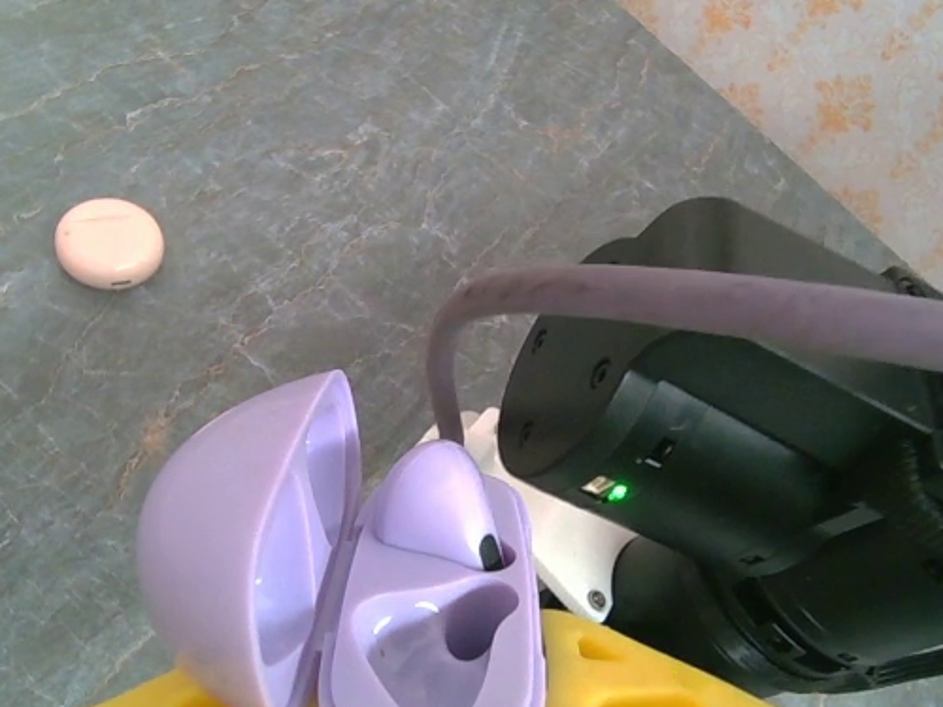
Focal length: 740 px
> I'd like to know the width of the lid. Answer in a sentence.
The span of the lid from edge to edge is 0.8 in.
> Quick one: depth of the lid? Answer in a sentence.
The estimated depth of the lid from the camera is 2.5 in.
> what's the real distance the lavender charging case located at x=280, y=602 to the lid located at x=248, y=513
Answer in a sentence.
distance from the lavender charging case located at x=280, y=602 to the lid located at x=248, y=513 is roughly 0.3 in
